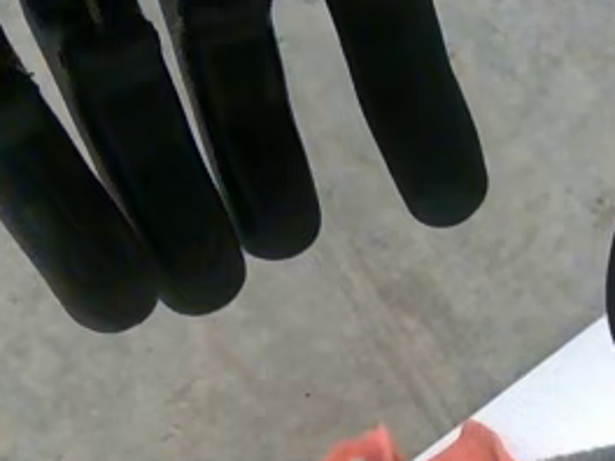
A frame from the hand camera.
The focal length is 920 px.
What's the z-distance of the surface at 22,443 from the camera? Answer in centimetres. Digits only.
62
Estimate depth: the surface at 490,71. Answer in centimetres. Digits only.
74
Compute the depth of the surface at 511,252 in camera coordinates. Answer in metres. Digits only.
0.73
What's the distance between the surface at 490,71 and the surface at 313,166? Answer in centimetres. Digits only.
17
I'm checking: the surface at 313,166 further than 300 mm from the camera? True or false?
true
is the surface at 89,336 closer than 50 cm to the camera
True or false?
false
